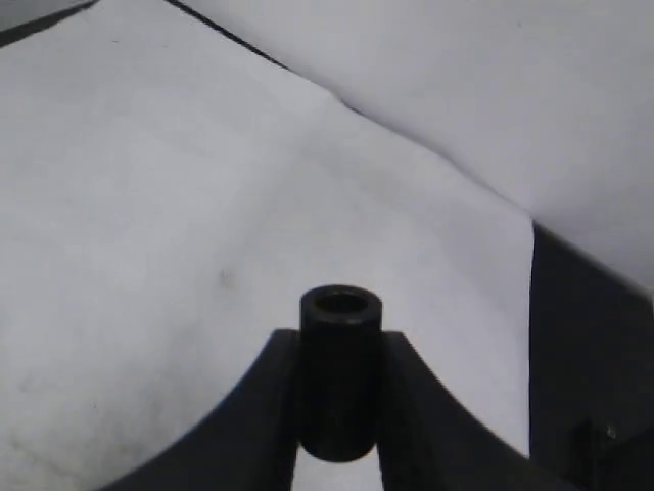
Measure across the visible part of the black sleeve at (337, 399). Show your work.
True size ≈ 3.6 cm
Edge pixels: (334, 461), (345, 286)
Apparent size = √((345 - 334)² + (461 - 286)²) = 175 px
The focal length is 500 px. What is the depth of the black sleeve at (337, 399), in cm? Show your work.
Distance = focal length · true size / apparent size = 500 · 3.6 / 175 = 10.3 cm
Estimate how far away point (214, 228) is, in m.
0.442
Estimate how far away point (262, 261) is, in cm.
44.0
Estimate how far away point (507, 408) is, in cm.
44.0
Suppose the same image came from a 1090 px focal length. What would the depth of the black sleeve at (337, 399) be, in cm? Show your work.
Distance = focal length · true size / apparent size = 1090 · 3.6 / 175 = 22.4 cm
